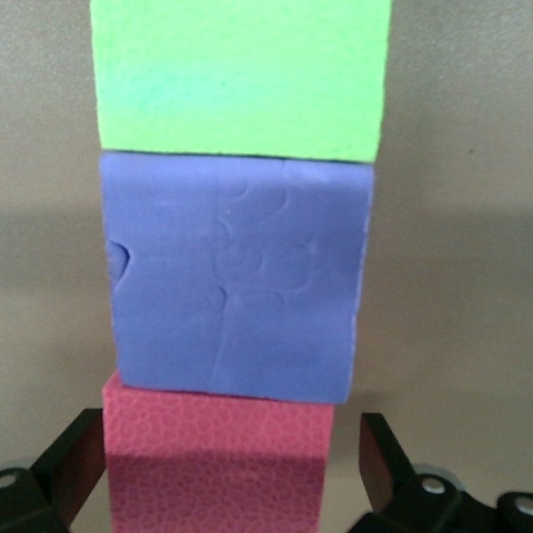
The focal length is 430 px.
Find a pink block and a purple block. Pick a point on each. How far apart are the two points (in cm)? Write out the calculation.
Pink block: pixel (199, 463), depth ≈ 12.0 cm
Purple block: pixel (237, 252), depth ≈ 10.0 cm
Offset in the image plane ≈ 5.9 cm
Depth offset = 12.0 − 10.0 = 2.0 cm
Total distance = √(offset in the image plane² + depth offset²) = √(5.9² + 2.0²) = 6.2 cm
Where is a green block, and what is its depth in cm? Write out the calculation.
Location: (278, 78)
Opposite edges: (96, 81), (383, 81)
Size in pixels = 383 − 96 = 287 px
True size ≈ 5.9 cm
Depth = focal length × true size ÷ size in pixels = 430 × 5.9 ÷ 287 = 8.8 cm
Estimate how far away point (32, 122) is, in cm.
14.5
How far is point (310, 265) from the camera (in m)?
0.10
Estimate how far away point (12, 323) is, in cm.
16.9
